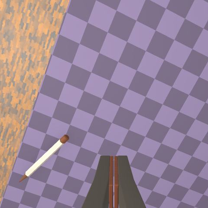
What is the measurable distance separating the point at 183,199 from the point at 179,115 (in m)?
0.126

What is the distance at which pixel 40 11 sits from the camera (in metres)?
0.842

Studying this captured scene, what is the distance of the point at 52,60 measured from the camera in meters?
0.181

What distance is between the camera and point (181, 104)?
0.187 meters

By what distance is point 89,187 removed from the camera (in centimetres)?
22.1

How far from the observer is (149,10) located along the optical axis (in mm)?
164

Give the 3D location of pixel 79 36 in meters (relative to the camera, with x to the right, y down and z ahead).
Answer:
(-0.026, -0.072, 0.174)

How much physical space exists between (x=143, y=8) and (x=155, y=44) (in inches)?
1.53

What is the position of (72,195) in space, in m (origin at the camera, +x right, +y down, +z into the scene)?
(-0.044, 0.127, 0.225)

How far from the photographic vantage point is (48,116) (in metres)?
0.198

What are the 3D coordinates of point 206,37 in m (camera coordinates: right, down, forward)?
(0.111, -0.073, 0.167)

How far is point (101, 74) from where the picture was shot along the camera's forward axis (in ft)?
0.599

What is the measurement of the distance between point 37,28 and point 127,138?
2.884 feet

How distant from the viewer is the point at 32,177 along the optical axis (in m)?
0.220

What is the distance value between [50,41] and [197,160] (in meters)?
0.884

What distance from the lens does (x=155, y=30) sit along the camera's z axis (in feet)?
0.552

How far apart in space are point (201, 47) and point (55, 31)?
843 millimetres

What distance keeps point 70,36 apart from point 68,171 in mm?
167
